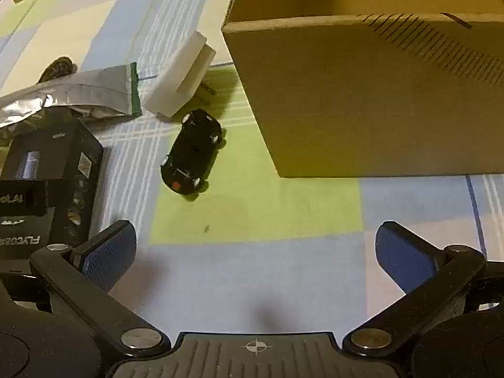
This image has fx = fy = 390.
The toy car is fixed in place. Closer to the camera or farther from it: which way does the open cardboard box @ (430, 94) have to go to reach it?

farther

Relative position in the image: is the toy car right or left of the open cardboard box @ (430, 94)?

left

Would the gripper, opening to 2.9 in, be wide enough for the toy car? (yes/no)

Yes.

